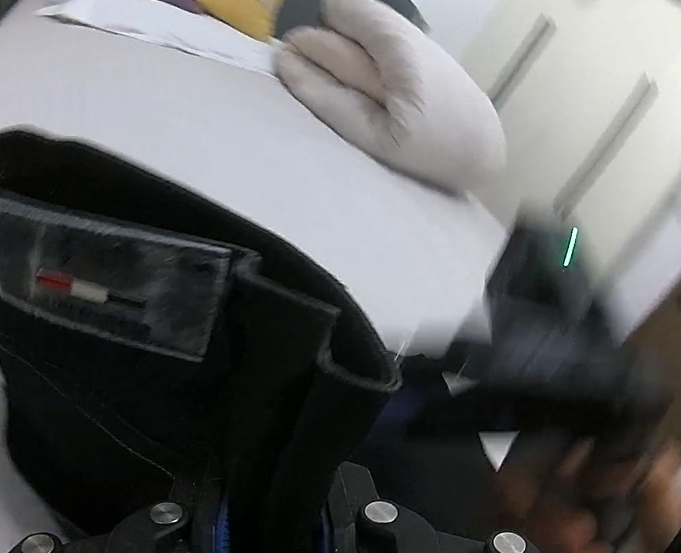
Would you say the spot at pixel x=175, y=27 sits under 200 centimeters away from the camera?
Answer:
yes
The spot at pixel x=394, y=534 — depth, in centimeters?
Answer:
7.2 centimeters, roughly.
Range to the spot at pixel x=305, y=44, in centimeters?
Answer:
131.3 centimeters, roughly.
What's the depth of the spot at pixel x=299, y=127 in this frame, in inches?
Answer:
Roughly 42.0 inches.
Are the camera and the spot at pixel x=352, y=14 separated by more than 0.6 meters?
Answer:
yes
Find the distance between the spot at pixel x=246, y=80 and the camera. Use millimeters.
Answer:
Depth: 1198 millimeters.
